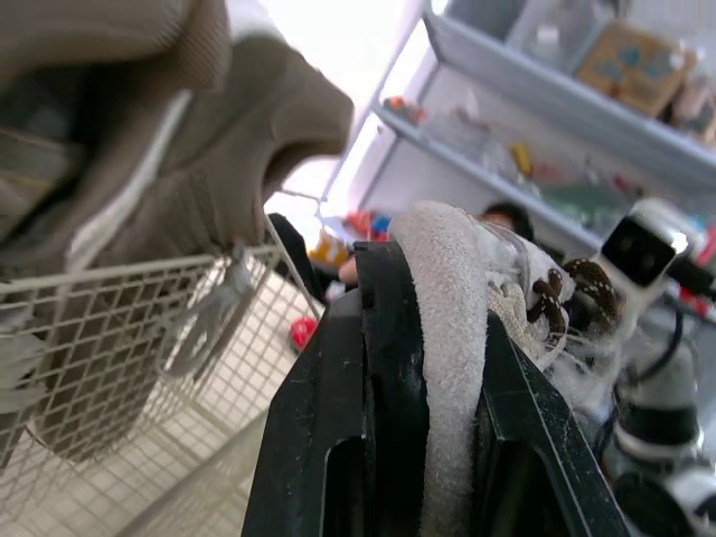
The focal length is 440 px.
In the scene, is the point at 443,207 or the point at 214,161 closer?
the point at 443,207

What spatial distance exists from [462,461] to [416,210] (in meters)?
0.045

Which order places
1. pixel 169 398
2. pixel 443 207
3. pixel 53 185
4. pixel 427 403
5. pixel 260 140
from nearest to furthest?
pixel 427 403, pixel 443 207, pixel 53 185, pixel 260 140, pixel 169 398

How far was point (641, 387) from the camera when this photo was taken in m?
0.353

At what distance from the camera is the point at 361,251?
0.080 metres

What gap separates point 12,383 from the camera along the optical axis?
16.8 centimetres

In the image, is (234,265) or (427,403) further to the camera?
(234,265)

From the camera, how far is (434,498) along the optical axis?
61 mm

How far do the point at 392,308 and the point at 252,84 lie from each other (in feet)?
0.565

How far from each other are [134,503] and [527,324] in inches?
11.96

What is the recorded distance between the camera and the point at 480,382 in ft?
0.201

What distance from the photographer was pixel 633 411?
14.37 inches

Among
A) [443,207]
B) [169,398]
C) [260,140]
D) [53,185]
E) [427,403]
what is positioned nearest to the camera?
[427,403]

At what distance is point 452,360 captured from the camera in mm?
61

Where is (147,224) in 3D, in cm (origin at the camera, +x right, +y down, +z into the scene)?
(-10.2, -2.0, 20.9)

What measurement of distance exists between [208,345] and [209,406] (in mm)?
153

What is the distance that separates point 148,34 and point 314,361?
3.52 inches

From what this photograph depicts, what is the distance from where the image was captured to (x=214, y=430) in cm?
36.6

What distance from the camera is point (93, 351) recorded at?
0.202m

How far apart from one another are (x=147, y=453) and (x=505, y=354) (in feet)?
1.133

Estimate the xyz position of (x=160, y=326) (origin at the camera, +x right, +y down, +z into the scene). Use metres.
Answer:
(-0.103, 0.031, 0.225)

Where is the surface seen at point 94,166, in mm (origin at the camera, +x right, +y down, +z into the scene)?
(-87, -33, 143)

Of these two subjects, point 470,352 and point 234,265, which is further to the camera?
point 234,265
